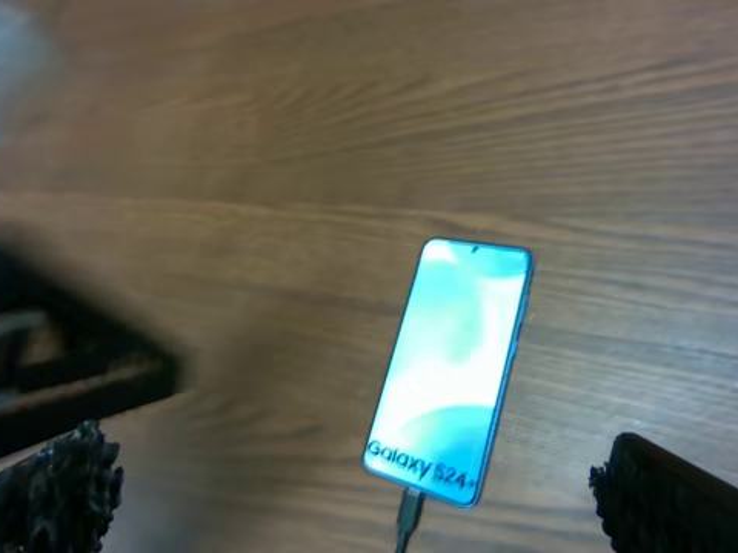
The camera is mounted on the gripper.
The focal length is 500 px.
In this picture, how far from the camera is the phone? A rough figure will do. Say it as you would aloud. Two hundred ninety-nine millimetres.
I'm curious how wide the phone is. A rough figure will do. Say it as you would aloud. Seventy-four millimetres.
Tell me how long the phone is, end to end. A rough figure will do. Say it as you would aloud. One hundred fifty-six millimetres.
